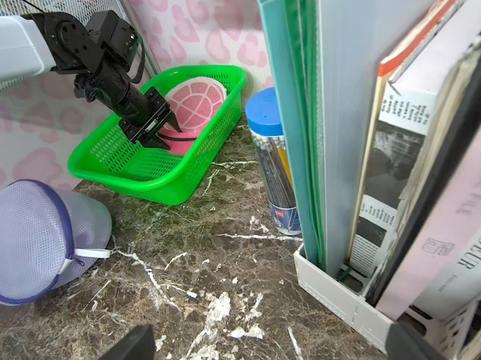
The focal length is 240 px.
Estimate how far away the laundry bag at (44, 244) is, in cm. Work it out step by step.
Physical size ≈ 16.6 cm
Edge pixels: (12, 183), (65, 283)
Size in the image = √((65 - 12)² + (283 - 183)²) = 113 px
Depth = focal length × physical size / size in the image = 240 × 16.6 / 113 = 35.3 cm
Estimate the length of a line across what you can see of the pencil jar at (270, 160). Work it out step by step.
Physical size ≈ 20.5 cm
Edge pixels: (258, 93), (285, 234)
Size in the image = √((285 - 258)² + (234 - 93)²) = 144 px
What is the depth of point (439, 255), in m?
0.14
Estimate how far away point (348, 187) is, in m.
0.23
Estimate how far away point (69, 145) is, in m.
0.59
